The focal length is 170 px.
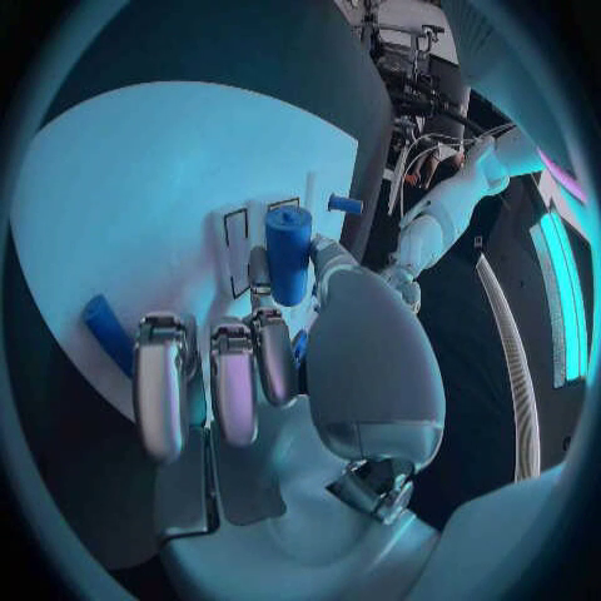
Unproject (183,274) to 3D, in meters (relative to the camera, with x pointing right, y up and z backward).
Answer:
(-0.074, 0.013, -0.096)

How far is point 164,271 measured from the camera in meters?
0.084

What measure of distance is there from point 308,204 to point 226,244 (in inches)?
4.35

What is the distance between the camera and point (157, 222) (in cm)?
7.0

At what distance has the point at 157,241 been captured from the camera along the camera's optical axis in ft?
0.241

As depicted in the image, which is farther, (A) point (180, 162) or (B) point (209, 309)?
(B) point (209, 309)

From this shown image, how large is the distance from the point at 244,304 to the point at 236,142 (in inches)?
4.48

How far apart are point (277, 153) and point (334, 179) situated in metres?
0.129

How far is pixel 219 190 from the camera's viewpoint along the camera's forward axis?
9.6 centimetres

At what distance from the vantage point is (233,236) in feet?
0.376

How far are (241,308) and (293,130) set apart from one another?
0.142 metres

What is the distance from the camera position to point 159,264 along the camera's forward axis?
3.13 inches

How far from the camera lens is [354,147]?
240 mm

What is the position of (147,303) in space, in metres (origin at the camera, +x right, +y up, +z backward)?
(-0.091, -0.002, -0.079)

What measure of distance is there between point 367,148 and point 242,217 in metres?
0.348

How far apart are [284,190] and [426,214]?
0.361 metres

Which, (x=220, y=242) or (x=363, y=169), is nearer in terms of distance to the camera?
(x=220, y=242)

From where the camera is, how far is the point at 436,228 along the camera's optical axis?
28.9 centimetres

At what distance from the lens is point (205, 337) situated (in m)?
0.131

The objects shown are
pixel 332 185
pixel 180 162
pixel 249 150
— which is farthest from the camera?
pixel 332 185

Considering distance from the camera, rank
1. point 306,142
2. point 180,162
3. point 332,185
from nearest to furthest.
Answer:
1. point 180,162
2. point 306,142
3. point 332,185

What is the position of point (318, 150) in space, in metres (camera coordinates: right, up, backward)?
(0.025, 0.135, -0.163)
